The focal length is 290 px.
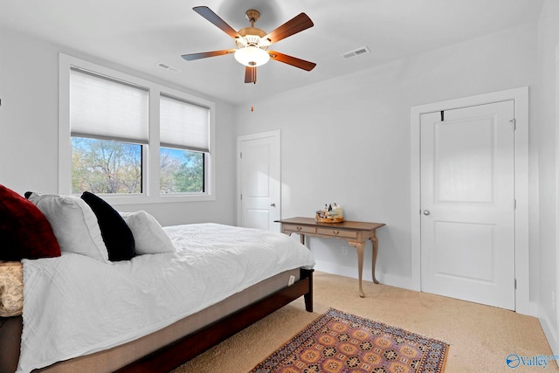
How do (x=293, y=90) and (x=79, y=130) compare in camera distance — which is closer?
(x=79, y=130)

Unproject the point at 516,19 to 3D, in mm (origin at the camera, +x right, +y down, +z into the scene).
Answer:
(2157, -1517, 2654)

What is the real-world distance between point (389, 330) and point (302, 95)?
325 centimetres

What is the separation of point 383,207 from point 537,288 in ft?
5.18

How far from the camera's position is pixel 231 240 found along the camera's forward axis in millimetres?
2395

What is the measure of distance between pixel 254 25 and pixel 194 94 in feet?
6.89

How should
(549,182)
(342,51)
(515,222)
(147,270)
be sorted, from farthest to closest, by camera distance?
(342,51) > (515,222) > (549,182) > (147,270)

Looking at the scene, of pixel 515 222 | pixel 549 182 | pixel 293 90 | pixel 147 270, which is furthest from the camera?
pixel 293 90

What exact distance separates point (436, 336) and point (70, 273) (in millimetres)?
2527

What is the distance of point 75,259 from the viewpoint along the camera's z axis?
4.56 feet

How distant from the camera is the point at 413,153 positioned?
335 centimetres

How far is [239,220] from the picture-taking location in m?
5.16

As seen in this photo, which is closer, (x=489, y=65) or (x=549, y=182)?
(x=549, y=182)

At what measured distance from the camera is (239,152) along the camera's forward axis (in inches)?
202

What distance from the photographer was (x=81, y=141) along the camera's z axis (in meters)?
3.41

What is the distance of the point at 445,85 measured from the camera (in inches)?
125

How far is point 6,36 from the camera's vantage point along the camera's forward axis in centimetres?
279

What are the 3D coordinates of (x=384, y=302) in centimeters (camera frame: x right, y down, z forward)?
(108, 120, 301)

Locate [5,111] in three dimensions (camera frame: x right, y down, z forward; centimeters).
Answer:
(-261, -72, 278)

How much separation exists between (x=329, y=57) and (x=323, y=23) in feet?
2.40

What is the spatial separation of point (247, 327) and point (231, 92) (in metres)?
3.48

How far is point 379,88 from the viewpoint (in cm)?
363

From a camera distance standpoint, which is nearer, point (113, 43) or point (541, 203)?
point (541, 203)
